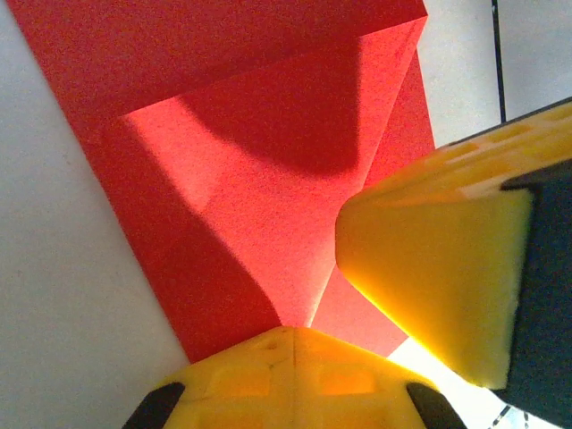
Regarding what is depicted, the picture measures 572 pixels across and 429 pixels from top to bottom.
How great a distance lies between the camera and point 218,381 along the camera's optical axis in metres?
0.069

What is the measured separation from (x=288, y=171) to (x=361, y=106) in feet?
0.100

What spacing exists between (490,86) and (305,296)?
0.108 meters

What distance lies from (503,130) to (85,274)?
9.2 centimetres

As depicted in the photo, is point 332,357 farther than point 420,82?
No

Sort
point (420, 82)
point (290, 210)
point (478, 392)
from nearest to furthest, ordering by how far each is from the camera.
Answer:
point (290, 210) < point (420, 82) < point (478, 392)

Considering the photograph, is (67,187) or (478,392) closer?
(67,187)

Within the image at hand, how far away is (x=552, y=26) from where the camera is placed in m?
0.152

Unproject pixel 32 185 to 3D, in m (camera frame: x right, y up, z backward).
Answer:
(-0.044, 0.005, -0.061)

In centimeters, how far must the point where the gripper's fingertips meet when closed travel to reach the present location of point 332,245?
2.9

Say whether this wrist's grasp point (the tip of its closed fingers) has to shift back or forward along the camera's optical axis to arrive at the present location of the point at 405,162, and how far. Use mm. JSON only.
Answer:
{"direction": "forward", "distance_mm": 18}

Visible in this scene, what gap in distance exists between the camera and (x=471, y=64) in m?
0.125

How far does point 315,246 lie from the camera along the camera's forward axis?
0.094 m

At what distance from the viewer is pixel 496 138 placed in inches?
2.93

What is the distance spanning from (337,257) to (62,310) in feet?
0.185

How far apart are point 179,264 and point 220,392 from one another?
2.7 centimetres

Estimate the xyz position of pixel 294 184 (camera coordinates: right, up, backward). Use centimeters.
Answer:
(0.3, 0.8, -8.9)

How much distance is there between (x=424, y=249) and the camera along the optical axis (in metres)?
0.059

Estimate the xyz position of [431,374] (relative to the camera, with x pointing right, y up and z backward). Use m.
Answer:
(0.056, -0.060, -0.134)

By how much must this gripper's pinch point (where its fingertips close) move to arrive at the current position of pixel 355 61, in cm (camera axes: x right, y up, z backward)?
(1.8, 7.6, -0.2)

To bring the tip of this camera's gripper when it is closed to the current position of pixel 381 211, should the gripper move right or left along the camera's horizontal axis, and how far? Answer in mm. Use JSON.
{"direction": "right", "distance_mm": 17}

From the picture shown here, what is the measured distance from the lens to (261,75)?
0.081m

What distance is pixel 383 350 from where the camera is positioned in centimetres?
11.7

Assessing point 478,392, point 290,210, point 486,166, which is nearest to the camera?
point 486,166

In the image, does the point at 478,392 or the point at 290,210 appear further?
the point at 478,392

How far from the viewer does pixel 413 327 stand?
65 mm
